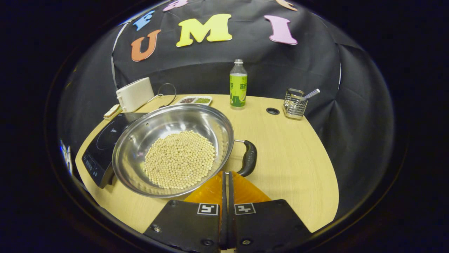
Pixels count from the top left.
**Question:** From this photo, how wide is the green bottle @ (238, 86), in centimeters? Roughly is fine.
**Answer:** Roughly 6 cm.

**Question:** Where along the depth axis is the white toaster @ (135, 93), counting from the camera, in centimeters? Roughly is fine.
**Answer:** The camera is 44 cm from the white toaster @ (135, 93).

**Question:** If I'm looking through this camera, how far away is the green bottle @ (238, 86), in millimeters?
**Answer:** About 368 mm from the camera.

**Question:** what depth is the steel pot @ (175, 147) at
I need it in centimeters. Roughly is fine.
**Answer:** I'd say 26 cm.

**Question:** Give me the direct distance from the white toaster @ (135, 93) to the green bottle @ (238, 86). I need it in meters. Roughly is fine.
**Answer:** The distance is about 0.54 m.

